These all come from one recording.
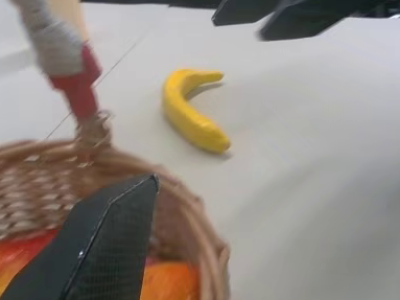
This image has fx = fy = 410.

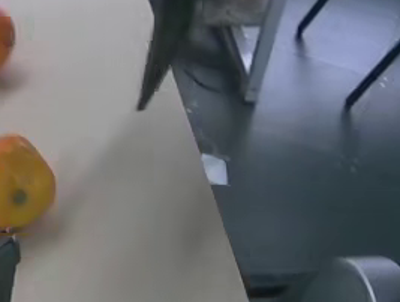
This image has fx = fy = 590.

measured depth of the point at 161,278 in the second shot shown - 31.0 cm
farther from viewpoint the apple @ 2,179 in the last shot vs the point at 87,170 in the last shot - The point at 87,170 in the last shot
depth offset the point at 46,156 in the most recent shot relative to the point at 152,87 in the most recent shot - 4.8 cm
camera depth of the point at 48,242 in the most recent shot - 31.6 cm
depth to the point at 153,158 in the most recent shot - 38.6 cm
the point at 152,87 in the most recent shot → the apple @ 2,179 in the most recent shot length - 9.2 cm
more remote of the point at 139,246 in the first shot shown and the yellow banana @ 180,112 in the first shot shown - The yellow banana @ 180,112 in the first shot shown
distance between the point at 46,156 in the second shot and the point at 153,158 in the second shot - 6.8 cm
